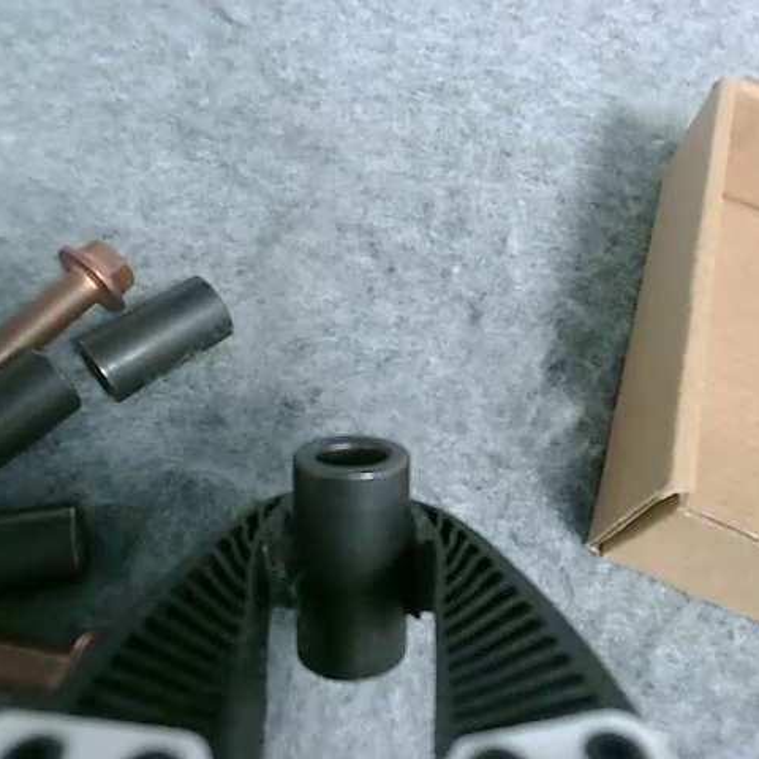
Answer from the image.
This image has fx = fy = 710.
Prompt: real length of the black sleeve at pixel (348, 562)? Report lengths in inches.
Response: ~1.6 inches

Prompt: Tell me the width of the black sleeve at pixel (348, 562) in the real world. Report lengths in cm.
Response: ~1.9 centimeters

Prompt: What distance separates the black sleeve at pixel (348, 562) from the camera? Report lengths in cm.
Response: ~11.1 centimeters

